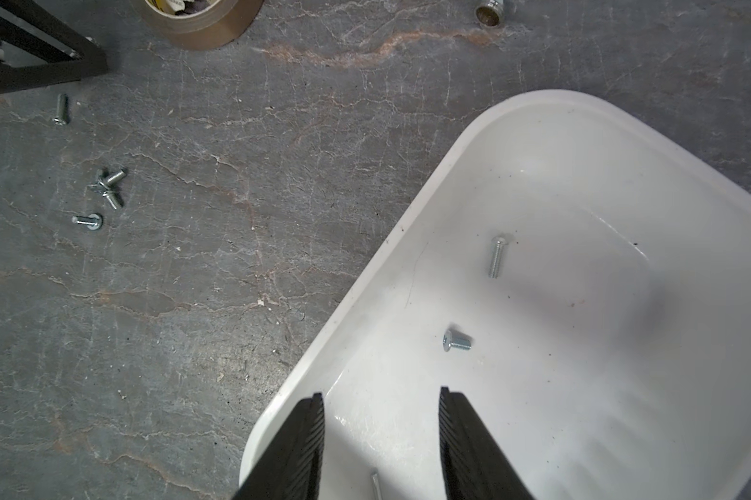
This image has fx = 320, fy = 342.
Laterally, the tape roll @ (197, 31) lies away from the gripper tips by 0.129 m to the left.
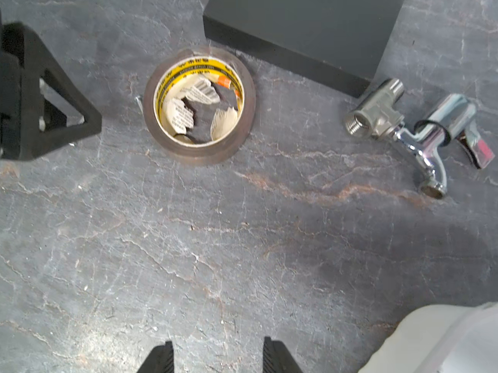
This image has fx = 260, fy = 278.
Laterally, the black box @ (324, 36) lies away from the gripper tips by 0.091 m to the right.
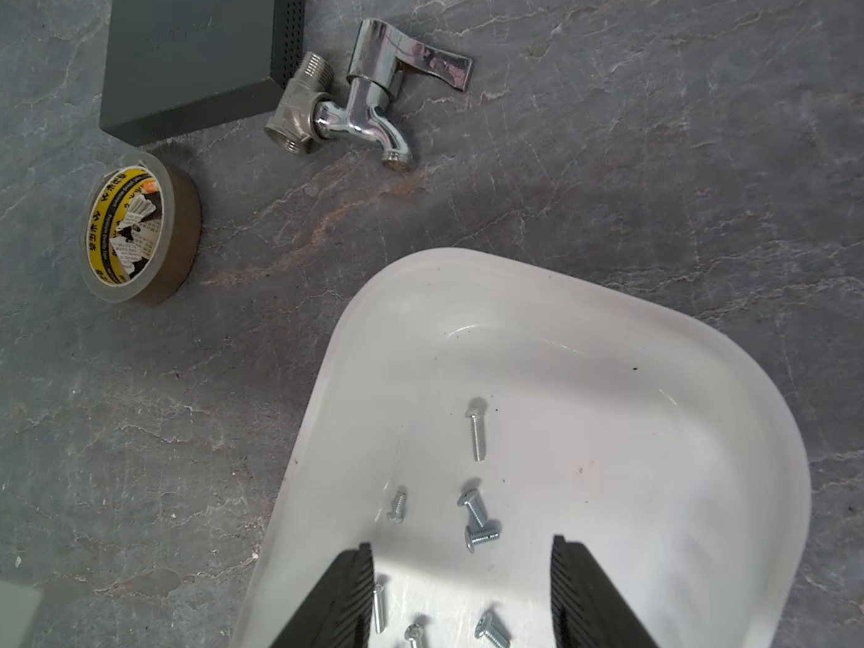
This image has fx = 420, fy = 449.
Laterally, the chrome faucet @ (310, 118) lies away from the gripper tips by 0.089 m to the left.
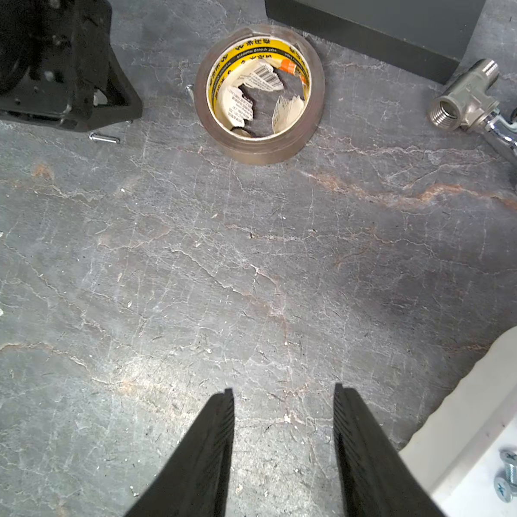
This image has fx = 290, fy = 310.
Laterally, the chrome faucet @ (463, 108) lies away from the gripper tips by 0.125 m to the right.
